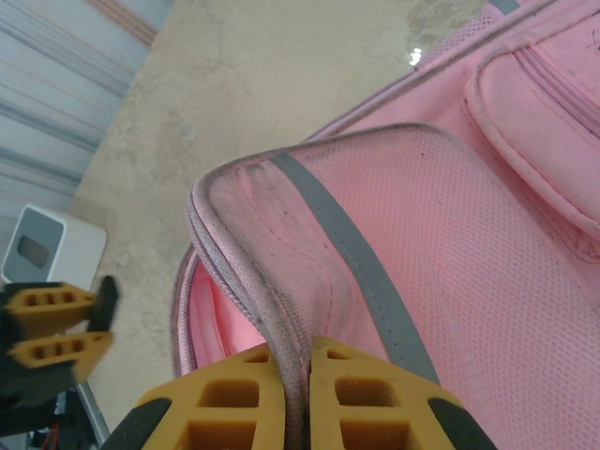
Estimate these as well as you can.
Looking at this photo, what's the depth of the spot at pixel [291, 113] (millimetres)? About 391 millimetres.
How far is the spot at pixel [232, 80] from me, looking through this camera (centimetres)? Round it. It's roughly 46 centimetres from the lens.
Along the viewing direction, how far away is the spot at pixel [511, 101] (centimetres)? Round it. About 18 centimetres.
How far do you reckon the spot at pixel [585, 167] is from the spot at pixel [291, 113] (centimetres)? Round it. Somewhere around 29 centimetres.
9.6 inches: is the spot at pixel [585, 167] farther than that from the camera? No.
